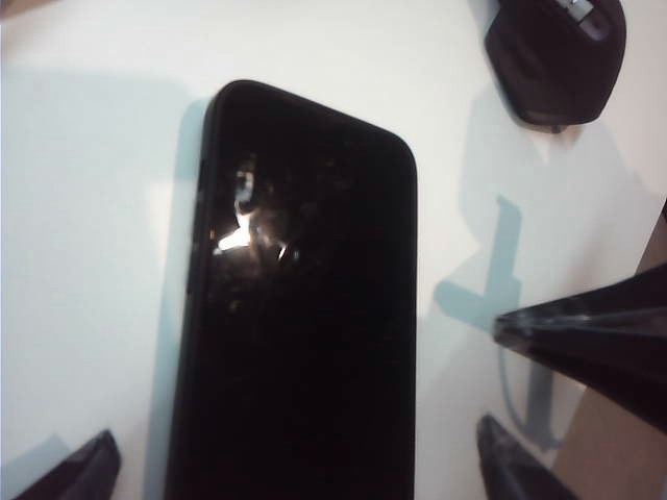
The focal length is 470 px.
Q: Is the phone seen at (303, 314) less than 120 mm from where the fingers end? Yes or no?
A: Yes
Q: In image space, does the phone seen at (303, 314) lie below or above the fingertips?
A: Above
